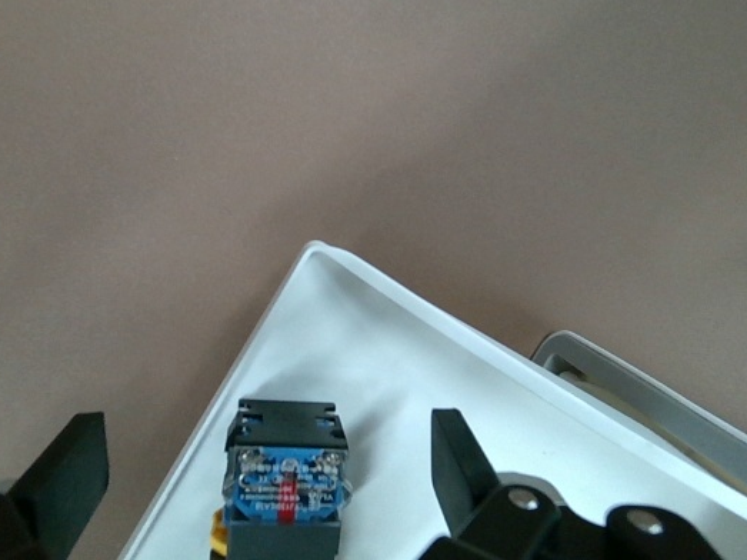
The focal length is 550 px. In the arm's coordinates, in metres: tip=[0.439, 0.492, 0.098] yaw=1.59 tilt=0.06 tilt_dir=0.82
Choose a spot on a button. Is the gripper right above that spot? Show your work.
Button: pixel (284, 479)
Where the gripper would land: (270, 330)
Error right in the picture ≈ 0.005 m
Error up in the picture ≈ -0.020 m
Picture right, in the arm's axes = (cos(yaw), sin(yaw)) = (cos(1.59), sin(1.59)) = (-0.019, 1.000)
Picture up, in the arm's axes = (-sin(yaw), cos(yaw)) = (-1.000, -0.019)
Move = error right × picture right + error up × picture up = 0.005 × (-0.019, 1.000) + (-0.020) × (-1.000, -0.019) = (0.020, 0.005) m
New position = tip + move = (0.439, 0.492) + (0.020, 0.005) = (0.459, 0.497) m
Length of the move = √(0.020² + 0.005²) = 0.021 m
Lined up (within 0.02 m)? 0.021 ≥ 0.02, so no
